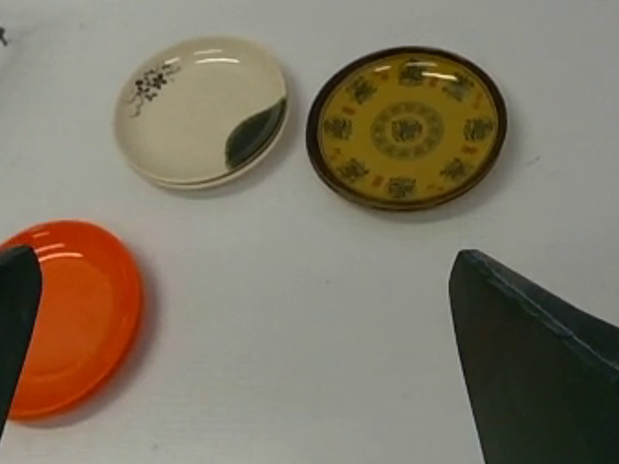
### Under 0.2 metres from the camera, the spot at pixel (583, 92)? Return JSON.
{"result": false}

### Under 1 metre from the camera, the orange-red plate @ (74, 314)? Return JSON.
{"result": true}

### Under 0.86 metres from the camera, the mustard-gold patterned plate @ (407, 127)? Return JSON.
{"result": true}

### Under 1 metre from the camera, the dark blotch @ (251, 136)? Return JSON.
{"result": true}

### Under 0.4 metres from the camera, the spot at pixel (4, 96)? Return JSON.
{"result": false}

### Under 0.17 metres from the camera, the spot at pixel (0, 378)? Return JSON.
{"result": true}

